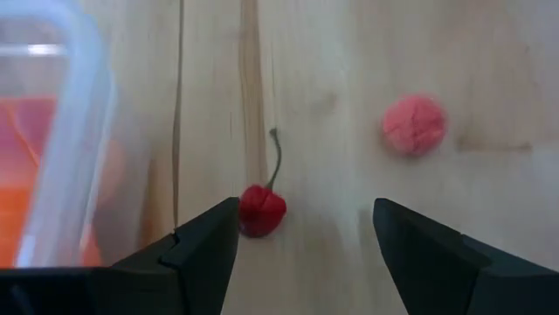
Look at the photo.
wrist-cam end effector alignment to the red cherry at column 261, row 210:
left by 19mm; down by 6mm
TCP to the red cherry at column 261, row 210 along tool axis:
9mm
